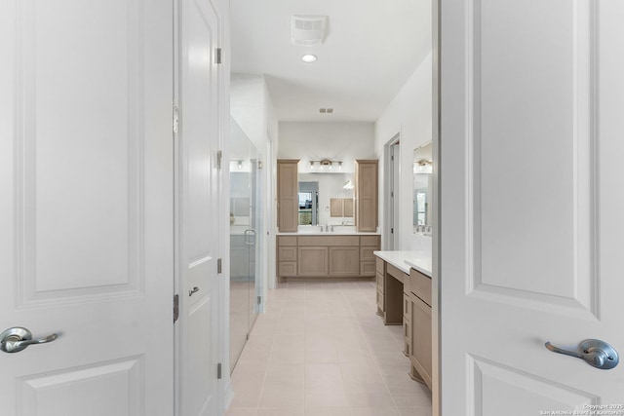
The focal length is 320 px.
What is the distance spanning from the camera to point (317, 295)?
4.65 m

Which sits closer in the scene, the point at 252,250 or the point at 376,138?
the point at 252,250

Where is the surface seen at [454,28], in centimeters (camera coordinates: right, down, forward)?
(44, -55, 97)

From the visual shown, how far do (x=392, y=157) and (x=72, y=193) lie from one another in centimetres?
480

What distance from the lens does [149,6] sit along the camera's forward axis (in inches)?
40.3

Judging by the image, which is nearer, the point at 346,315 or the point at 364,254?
the point at 346,315

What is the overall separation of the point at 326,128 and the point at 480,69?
16.9 feet

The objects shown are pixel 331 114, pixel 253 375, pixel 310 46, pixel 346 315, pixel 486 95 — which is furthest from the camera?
pixel 331 114

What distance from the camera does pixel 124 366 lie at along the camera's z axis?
0.98 meters

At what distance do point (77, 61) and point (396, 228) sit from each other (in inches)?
185

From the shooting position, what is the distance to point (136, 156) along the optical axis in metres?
0.99

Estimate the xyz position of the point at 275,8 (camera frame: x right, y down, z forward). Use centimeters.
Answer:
(-30, -164, 258)

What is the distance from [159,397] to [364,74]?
377 cm

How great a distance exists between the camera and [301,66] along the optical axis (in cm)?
365

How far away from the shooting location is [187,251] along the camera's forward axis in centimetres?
129

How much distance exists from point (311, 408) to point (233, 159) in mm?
1846

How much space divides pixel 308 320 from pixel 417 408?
1.76 meters

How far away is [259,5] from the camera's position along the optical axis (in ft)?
8.38

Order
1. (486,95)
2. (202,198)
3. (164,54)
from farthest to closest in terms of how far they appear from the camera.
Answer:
(202,198) > (164,54) > (486,95)

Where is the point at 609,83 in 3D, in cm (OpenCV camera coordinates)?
(67, -28, 71)

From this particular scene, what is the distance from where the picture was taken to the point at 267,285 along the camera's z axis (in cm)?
459

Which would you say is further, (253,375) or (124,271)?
(253,375)

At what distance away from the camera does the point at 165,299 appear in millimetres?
1089
